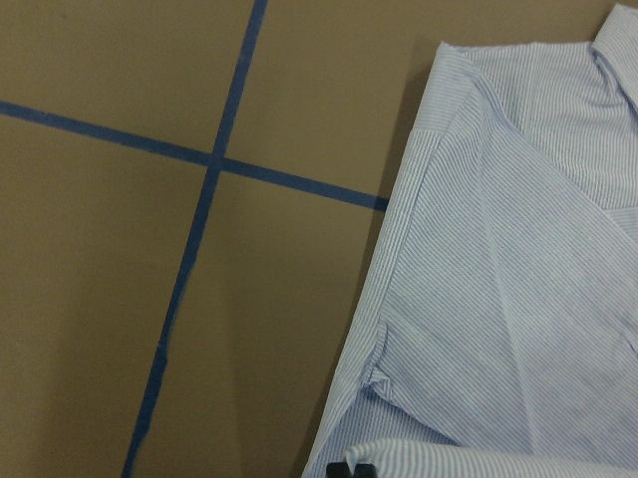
* **the spot at pixel x=334, y=81 camera depth:** 35.1 centimeters
* **depth of the spot at pixel x=249, y=135:** 34.4 centimeters
* **the spot at pixel x=423, y=327 range from camera:** 33.0 centimeters
* **the spot at pixel x=128, y=287 → the spot at pixel x=334, y=81 length:** 21.4 centimeters
* **the spot at pixel x=413, y=27 distance from viewpoint:** 35.7 centimeters
* **the spot at pixel x=263, y=103 distance from lens:** 34.7 centimeters
